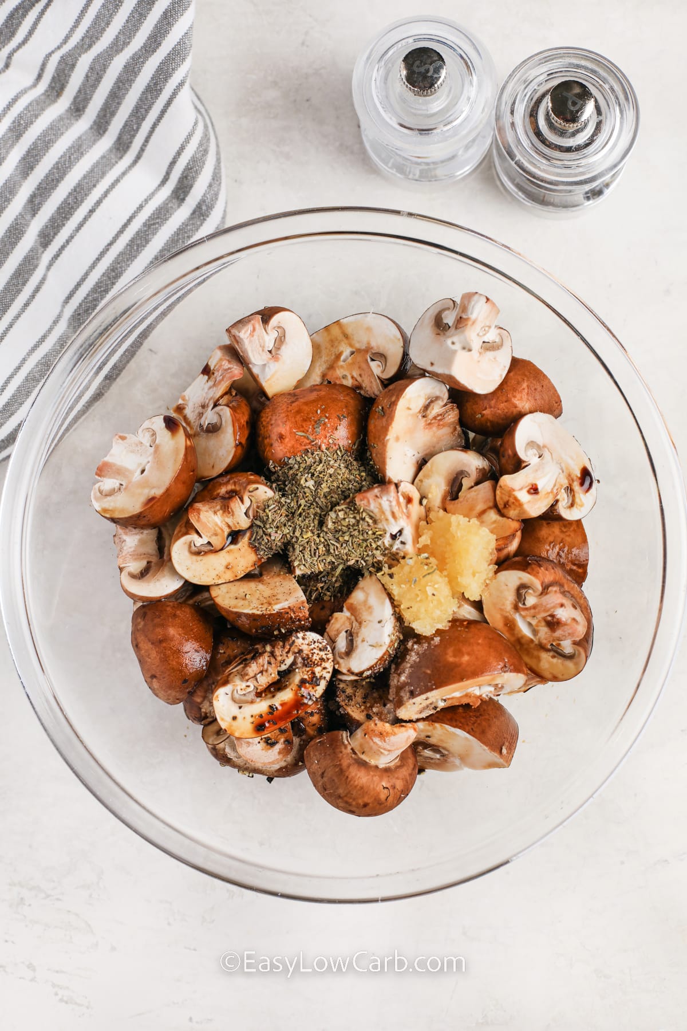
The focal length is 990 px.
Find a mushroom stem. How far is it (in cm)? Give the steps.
Position in the image: (381, 742)
Edges: (351, 747), (416, 735)
Size in the image = sqrt((416 - 351)^2 + (747 - 735)^2) = 66 px
Real size ≈ 2.3 cm
Depth = focal length * real size / size in the image = 990 * 2.3 / 66 = 34.5 cm
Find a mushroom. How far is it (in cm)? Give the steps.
Position in the image: (453, 669)
Edges: (389, 685), (517, 653)
Size in the image = sqrt((517 - 389)^2 + (685 - 653)^2) = 132 px
Real size ≈ 4.6 cm
Depth = focal length * real size / size in the image = 990 * 4.6 / 132 = 34.5 cm
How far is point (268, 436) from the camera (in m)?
0.367
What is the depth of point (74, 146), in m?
0.410
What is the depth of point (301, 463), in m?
0.361
